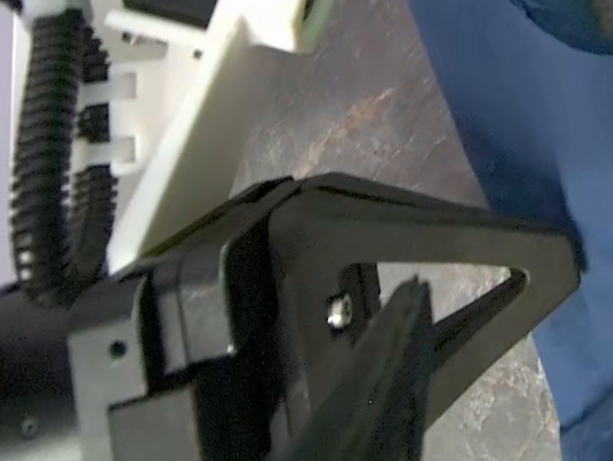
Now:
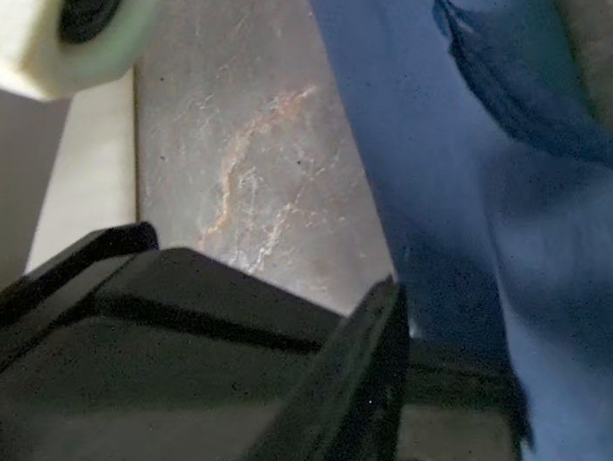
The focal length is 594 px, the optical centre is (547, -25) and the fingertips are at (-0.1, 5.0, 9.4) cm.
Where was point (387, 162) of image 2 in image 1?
[475, 108]
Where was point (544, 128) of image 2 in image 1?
[589, 46]
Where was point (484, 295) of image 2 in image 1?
[544, 184]
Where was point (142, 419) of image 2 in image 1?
[365, 227]
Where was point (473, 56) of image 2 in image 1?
[541, 18]
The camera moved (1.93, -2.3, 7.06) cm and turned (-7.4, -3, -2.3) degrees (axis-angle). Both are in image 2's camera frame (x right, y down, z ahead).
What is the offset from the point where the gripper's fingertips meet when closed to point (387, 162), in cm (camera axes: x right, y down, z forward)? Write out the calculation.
In image 1: (475, 108)
Lens distortion: small
Corrected for the turn = (475, 108) rotated by (7.4, 3, 2.3) degrees = (504, 27)
Parallax in y = 27 - 162 = -135 px
Pixels from centre = 27 - (-25) = 52 px
Depth = (focal length * move down - pixels from centre * move ahead) / parallax = (594 * (-2.3) - 52 * 7.06) / (-135) = (-1366.2 - 367.12) / (-135) = -1733.32 / (-135) = 12.8 cm
Right of the camera ≈ -3.5 cm
Down from the camera ≈ 3.8 cm
From the fingertips = (right, down, depth) - fingertips = (-3.5, 3.8, 12.8) - (-0.1, 5.0, 9.4) = (-3.4, -1.2, 3.4) cm
Between the fingers? no
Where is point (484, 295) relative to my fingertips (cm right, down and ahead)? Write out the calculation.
In image 1: (544, 184)
Lens distortion: small
Corrected for the turn = (544, 184) rotated by (7.4, 3, 2.3) degrees = (568, 102)
Parallax in y = 102 - 295 = -193 px
Pixels from centre = 102 - (-25) = 127 px
Depth = (focal length * move down - pixels from centre * move ahead) / parallax = (594 * (-2.3) - 127 * 7.06) / (-193) = (-1366.2 - 896.62) / (-193) = -2262.82 / (-193) = 11.7 cm
Right of the camera ≈ -1.3 cm
Down from the camera ≈ 5.9 cm
From the fingertips = (right, down, depth) - fingertips = (-1.3, 5.9, 11.7) - (-0.1, 5.0, 9.4) = (-1.2, 0.9, 2.3) cm
Between the fingers? no
